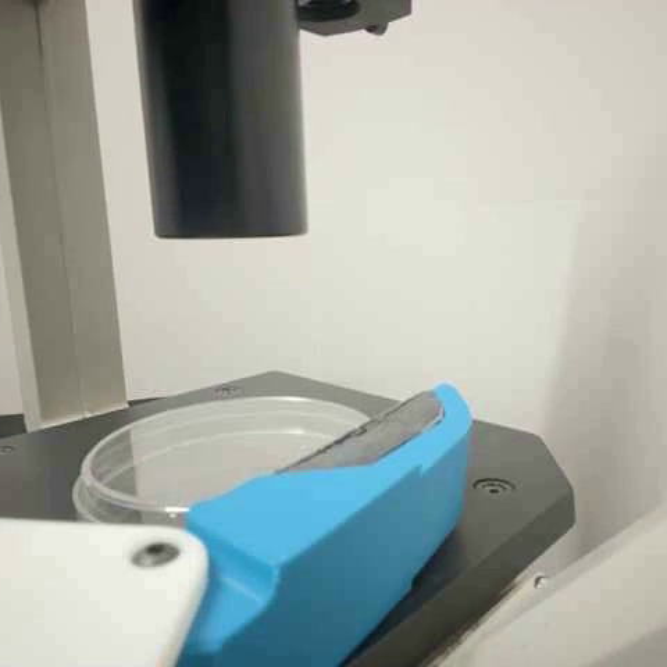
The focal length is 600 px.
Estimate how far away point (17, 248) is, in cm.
24.6
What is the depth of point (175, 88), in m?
0.156
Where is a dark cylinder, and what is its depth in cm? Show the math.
Location: (218, 59)
Edges: (144, 121), (300, 113)
Size in the image = √((300 − 144)² + (121 − 113)²) = 156 px
True size ≈ 4.1 cm
Depth = focal length × true size ÷ size in the image = 600 × 4.1 ÷ 156 = 15.8 cm
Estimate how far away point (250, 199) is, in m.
0.162
